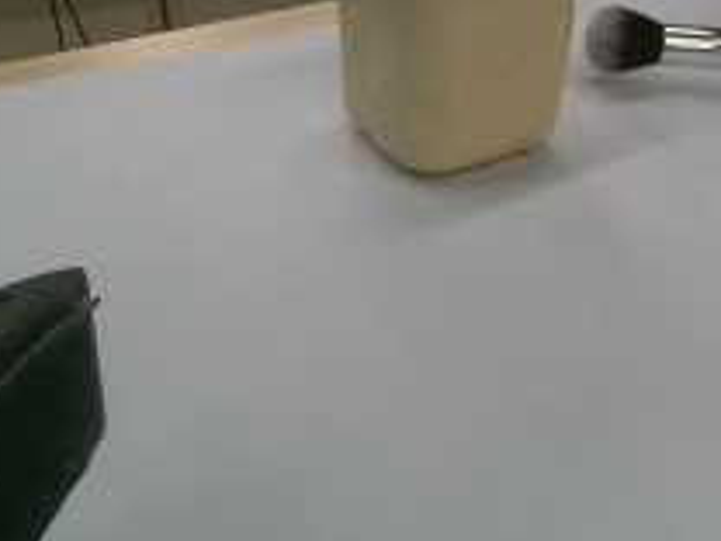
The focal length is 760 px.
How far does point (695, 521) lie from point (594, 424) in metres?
0.037

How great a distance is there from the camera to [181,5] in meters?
1.527

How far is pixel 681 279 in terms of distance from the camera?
26.9 centimetres

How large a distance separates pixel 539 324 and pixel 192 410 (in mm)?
116

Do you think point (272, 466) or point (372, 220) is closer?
point (272, 466)

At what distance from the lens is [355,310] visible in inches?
10.24

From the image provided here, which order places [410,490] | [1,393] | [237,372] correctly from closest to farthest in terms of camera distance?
1. [1,393]
2. [410,490]
3. [237,372]

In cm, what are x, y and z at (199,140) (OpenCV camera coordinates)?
(-7.7, -6.2, 35.9)

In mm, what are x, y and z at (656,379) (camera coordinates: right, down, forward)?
(92, 34, 232)

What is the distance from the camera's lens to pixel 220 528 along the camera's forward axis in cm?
19.5

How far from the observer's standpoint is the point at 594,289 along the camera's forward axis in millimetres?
266

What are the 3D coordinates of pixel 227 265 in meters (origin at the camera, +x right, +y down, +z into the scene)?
(-0.050, -0.002, 0.282)

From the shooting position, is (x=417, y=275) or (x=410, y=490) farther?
(x=417, y=275)

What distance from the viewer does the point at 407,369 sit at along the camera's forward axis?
0.238 m

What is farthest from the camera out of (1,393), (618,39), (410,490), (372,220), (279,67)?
(279,67)

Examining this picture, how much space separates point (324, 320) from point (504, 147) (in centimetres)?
12.4

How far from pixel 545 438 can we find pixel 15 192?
24.4 cm

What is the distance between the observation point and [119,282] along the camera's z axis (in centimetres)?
27.6

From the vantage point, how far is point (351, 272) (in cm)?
27.7

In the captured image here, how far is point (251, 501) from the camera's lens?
202mm

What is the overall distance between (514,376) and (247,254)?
112mm

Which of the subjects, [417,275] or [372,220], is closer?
[417,275]

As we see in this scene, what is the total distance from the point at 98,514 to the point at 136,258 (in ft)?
0.369
